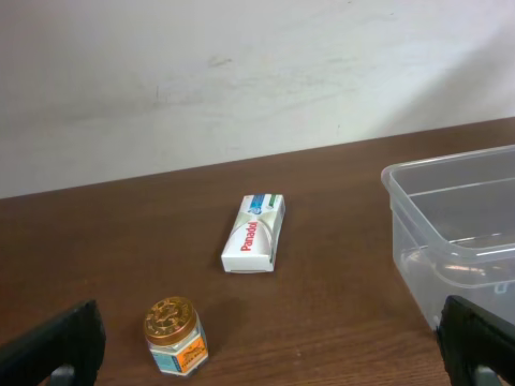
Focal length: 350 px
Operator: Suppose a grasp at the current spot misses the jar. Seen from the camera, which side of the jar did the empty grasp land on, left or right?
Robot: Right.
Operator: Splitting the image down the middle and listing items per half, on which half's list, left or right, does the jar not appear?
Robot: Right.
